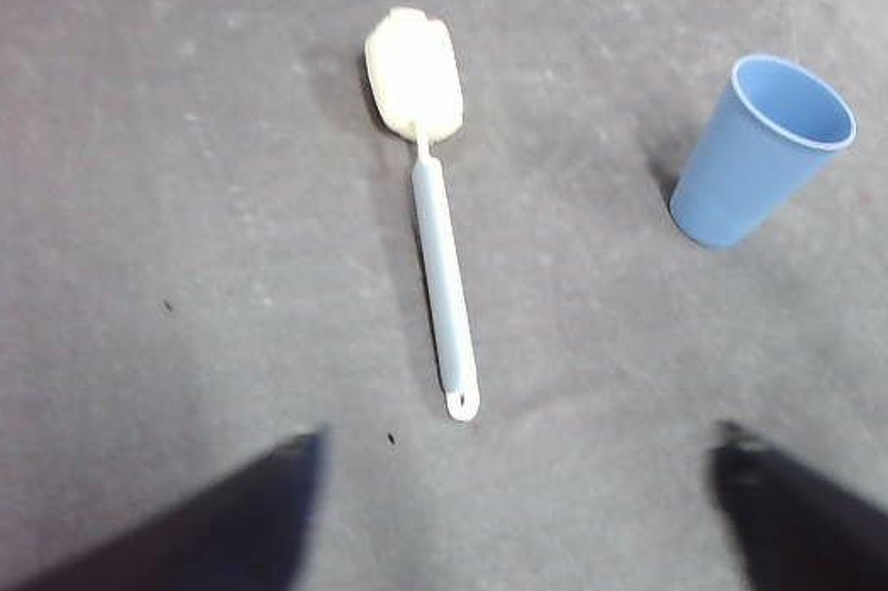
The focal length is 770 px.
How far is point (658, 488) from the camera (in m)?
0.395
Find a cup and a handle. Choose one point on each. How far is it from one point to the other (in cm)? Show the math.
Cup: at (782, 139), depth ≈ 43.8 cm
Handle: at (427, 175), depth ≈ 45.5 cm
Difference in the image plane ≈ 20.4 cm
Depth difference = 45.5 - 43.8 = 1.7 cm
Straight-line distance = √(difference in the image plane² + depth difference²) = √(20.4² + 1.7²) = 20.5 cm
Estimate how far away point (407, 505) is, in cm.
34.6
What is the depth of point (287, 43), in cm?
51.0
